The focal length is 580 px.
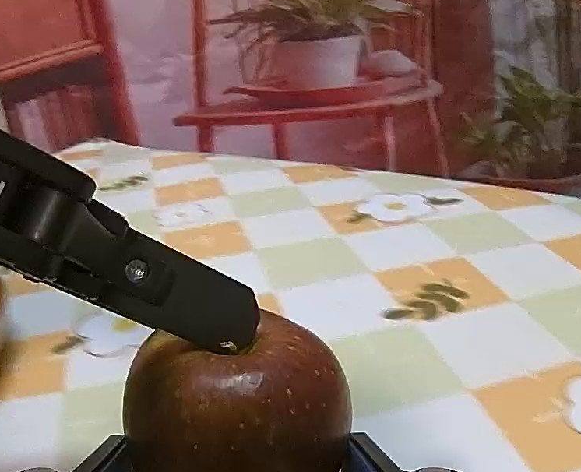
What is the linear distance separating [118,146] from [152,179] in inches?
7.11

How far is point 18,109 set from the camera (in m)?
0.858

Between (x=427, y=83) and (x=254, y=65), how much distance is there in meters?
0.304

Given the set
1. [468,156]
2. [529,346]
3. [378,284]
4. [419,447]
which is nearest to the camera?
[419,447]

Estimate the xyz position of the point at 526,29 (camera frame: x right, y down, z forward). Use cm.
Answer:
(44.0, -39.1, 97.5)

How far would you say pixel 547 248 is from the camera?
325 mm

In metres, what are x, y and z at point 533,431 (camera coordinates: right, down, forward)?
(0.091, 0.069, 0.194)

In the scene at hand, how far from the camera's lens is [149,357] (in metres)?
0.128

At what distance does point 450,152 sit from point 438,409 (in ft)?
2.934

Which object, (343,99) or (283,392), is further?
(343,99)

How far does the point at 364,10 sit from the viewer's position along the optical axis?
916 mm

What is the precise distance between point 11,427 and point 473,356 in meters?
0.205

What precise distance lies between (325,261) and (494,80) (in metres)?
0.819

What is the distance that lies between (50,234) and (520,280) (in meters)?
0.264

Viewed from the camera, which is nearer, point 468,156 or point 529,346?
point 529,346

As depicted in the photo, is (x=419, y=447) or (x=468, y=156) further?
(x=468, y=156)

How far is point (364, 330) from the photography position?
0.267 meters

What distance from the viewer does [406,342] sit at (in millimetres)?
255

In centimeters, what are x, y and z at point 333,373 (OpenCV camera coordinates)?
(1.0, 3.1, 13.1)

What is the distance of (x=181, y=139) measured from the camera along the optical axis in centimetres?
94.6

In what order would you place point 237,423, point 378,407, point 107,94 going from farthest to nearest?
point 107,94, point 378,407, point 237,423

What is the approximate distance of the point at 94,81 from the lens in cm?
87.1

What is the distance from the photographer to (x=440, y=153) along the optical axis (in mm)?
1042
